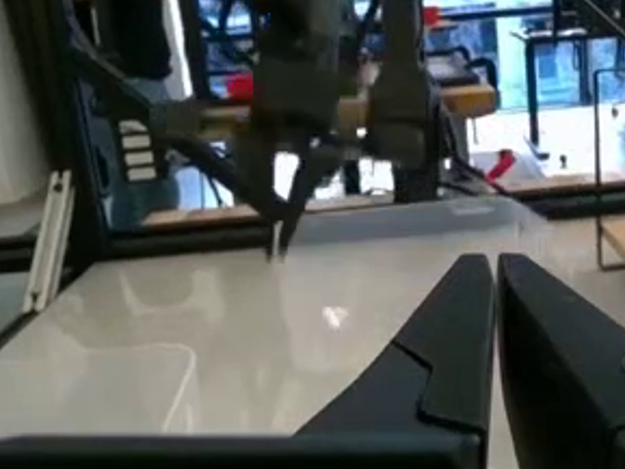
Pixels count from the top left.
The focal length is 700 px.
### Please determine how far apart the table at (379, 307) and the spot at (535, 318) are. Answer in cm.
54.0 cm

### Taking the spot at (535, 318) as the closer one, how much farther is the table at (379, 307)? Answer in cm.
53.7 cm

### Which of these is closer to the viewer: the spot at (120, 87) or the spot at (251, 297)?
the spot at (251, 297)

### Please report the distance between the lens and the spot at (576, 74). Answer in cm.
361.6 cm

### Calculate the distance from the spot at (251, 297) to the spot at (576, 74). Answer in cm.
340.2 cm

